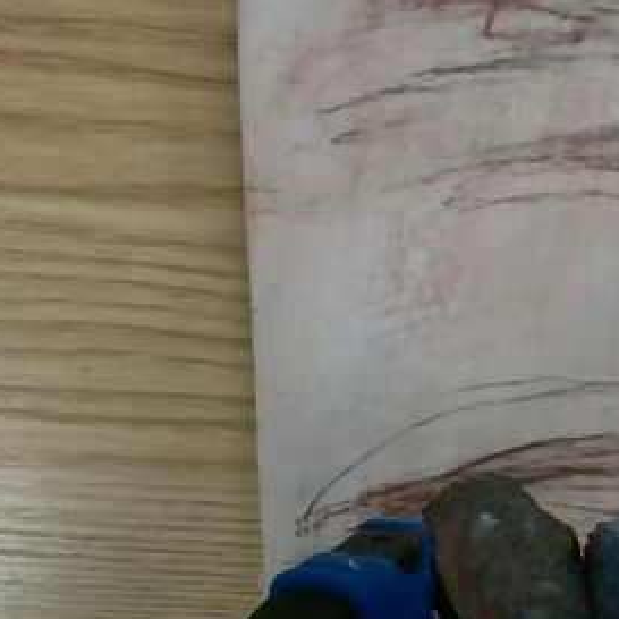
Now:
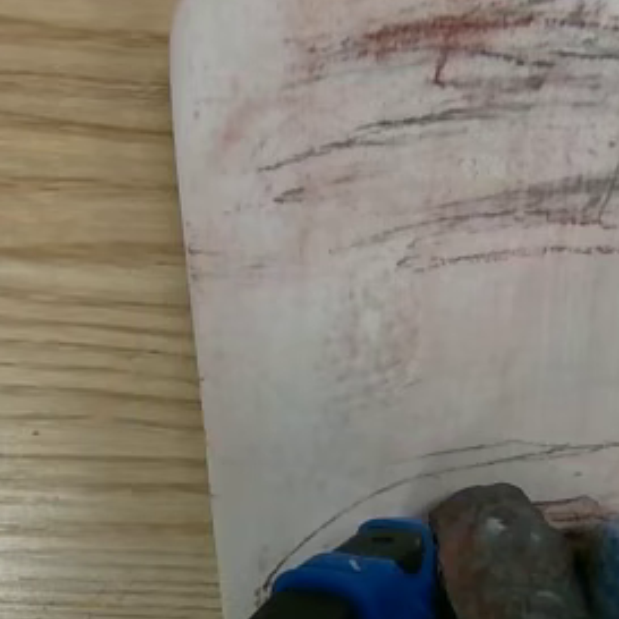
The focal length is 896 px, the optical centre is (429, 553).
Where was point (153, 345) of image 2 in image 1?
[202, 284]
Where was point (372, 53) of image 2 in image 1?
[428, 4]
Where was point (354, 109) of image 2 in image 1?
[409, 57]
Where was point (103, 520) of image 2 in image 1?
[145, 456]
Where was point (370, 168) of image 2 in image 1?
[422, 111]
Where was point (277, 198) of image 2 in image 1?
[334, 139]
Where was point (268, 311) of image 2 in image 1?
[320, 245]
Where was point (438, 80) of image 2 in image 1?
[488, 31]
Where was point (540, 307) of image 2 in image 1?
[575, 247]
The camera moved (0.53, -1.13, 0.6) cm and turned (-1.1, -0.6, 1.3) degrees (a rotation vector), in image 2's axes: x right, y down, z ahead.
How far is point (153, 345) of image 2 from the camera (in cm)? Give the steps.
Match in image 1: (202, 284)
Lens distortion: small
With the camera's turn undone = (202, 284) rotated by (1.1, 0.6, -1.3) degrees = (204, 271)
Shift in y = 271 - 345 = -74 px
Pixels from centre = 271 - 553 = -282 px
Depth = (focal length * move down - pixels from centre * move ahead) / shift = (896 * (-1.13) - (-282) * 0.6) / (-74) = (-1012.48 - (-169.2)) / (-74) = -843.28 / (-74) = 11.4 cm
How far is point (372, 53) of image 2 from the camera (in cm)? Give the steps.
Match in image 1: (428, 4)
Lens distortion: too large to triangulate
Estimated depth: about 8.8 cm
